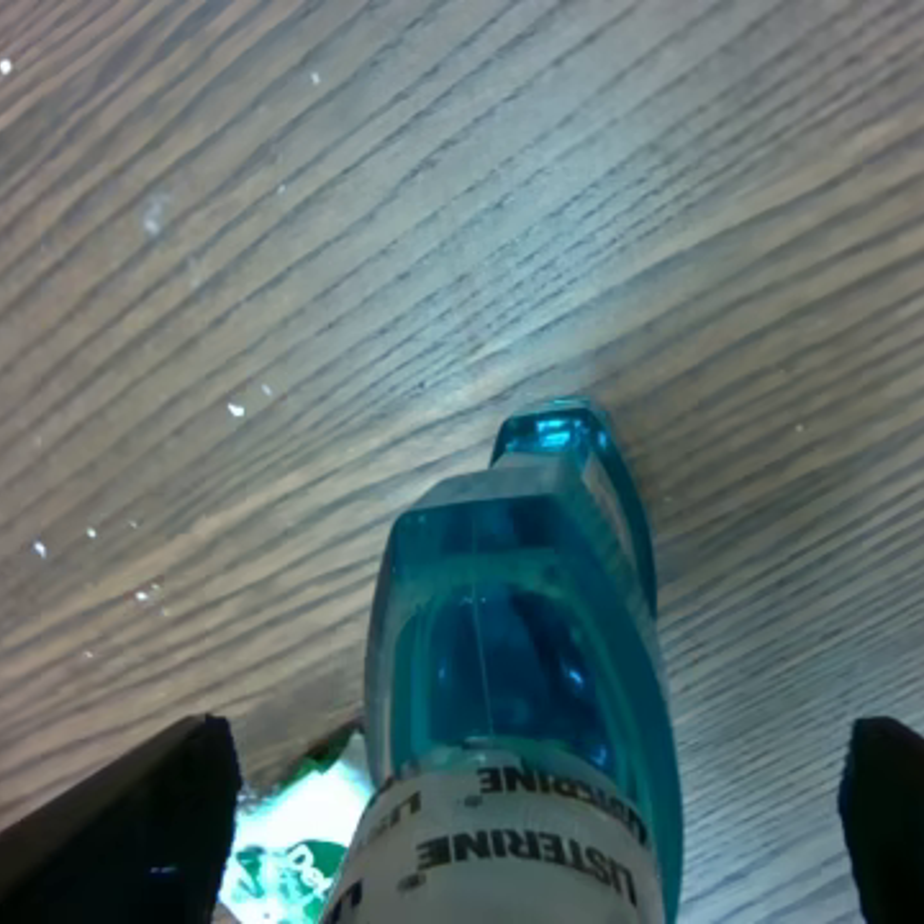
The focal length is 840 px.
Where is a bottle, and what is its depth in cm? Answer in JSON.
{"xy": [519, 830], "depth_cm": 6.6}
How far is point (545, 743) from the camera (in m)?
0.076
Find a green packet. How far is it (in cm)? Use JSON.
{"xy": [296, 822], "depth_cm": 21.8}
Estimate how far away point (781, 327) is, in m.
0.213
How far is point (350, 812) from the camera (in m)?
0.218
